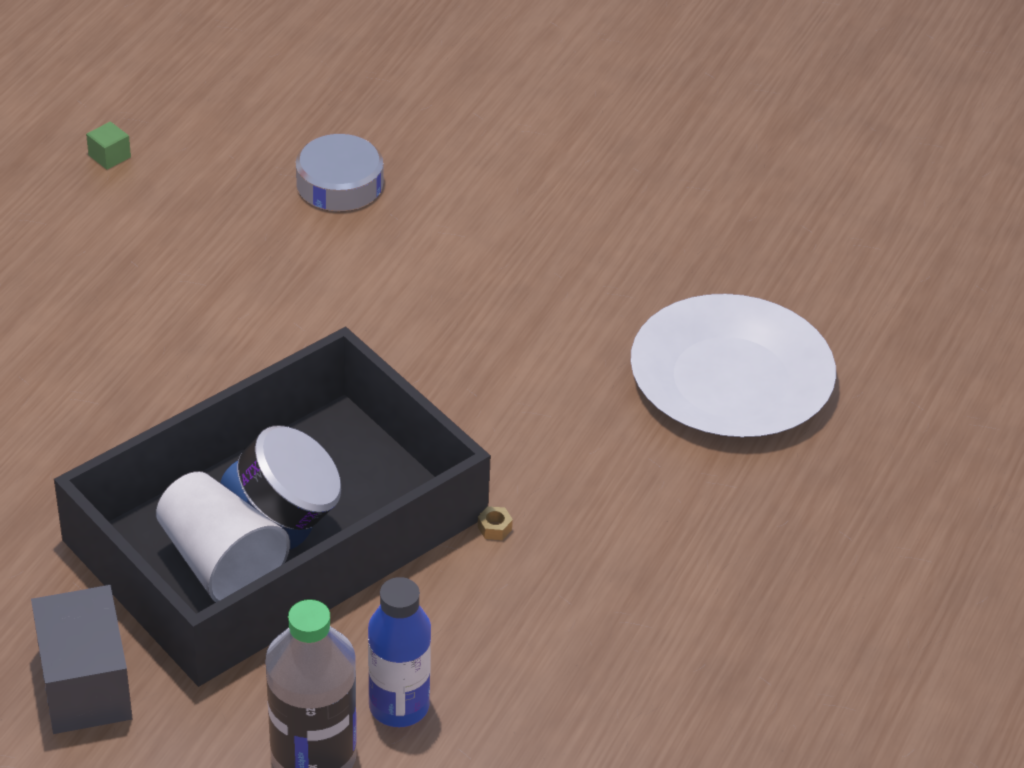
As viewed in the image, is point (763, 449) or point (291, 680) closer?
point (291, 680)

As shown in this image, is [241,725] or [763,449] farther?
[763,449]

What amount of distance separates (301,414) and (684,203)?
475mm

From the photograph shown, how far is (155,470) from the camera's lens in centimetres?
205.6

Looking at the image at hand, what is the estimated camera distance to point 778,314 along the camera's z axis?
2.248 metres

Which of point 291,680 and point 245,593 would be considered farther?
point 245,593

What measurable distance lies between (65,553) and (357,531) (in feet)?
0.852

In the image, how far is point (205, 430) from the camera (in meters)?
2.070

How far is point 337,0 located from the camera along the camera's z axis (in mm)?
2607

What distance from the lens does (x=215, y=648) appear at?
192.0 centimetres

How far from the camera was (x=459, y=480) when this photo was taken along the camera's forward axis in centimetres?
201.6

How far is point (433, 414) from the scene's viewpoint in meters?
2.058

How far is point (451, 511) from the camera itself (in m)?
2.035

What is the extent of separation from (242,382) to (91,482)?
0.159 metres

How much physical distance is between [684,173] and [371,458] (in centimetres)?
50.3

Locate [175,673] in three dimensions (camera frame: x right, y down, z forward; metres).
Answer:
(-0.270, 0.232, 1.944)

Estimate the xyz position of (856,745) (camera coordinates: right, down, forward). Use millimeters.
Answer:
(272, 286, 1918)

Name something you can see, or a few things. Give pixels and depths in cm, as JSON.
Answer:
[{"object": "plate", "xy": [733, 365], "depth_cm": 221.8}, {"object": "can", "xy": [339, 172], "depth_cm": 234.6}]
